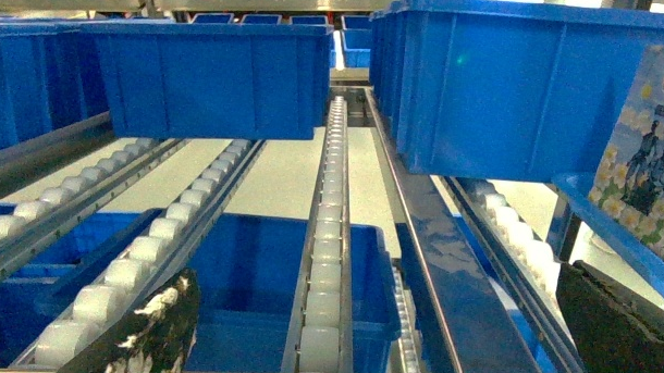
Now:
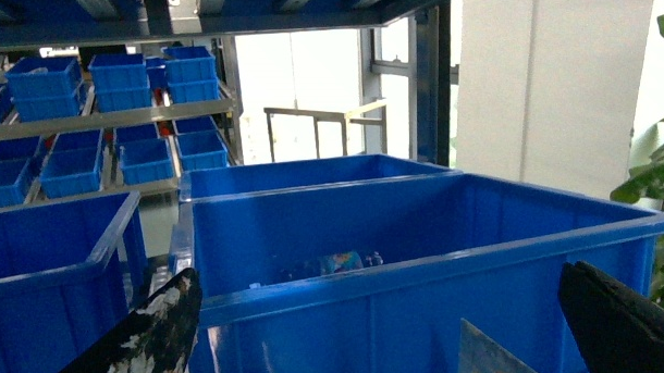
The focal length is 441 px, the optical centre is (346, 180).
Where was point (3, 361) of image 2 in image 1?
[252, 86]
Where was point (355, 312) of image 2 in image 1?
[546, 37]
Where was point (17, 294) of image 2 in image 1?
[269, 36]
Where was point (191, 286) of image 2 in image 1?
on the gripper
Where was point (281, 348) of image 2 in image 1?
[481, 50]
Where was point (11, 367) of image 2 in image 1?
[255, 92]
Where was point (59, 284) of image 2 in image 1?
[296, 35]
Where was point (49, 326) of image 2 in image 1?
[284, 68]
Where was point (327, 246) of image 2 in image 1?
hidden
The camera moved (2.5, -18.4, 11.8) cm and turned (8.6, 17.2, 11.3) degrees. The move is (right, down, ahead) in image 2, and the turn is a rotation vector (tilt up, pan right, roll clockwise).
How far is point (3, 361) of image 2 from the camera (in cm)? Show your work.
In image 1: (252, 86)
Lens distortion: small
With the camera's turn undone = (252, 86) rotated by (-8.6, -17.2, -11.3) degrees = (91, 182)
Shift in y = 182 - 361 = -179 px
Pixels from centre = 182 - 180 = 2 px
Depth = (focal length · move down - pixels from centre · move ahead) / shift = (441 · (-18.4) - 2 · 11.8) / (-179) = (-8114.4 - 23.6) / (-179) = -8138 / (-179) = 45.5 cm
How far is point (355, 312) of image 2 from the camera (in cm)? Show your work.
In image 1: (546, 37)
Lens distortion: small
With the camera's turn undone = (546, 37) rotated by (-8.6, -17.2, -11.3) degrees = (376, 95)
Shift in y = 95 - 312 = -217 px
Pixels from centre = 95 - 180 = -85 px
Depth = (focal length · move down - pixels from centre · move ahead) / shift = (441 · (-18.4) - (-85) · 11.8) / (-217) = (-8114.4 - (-1003)) / (-217) = -7111.4 / (-217) = 32.8 cm
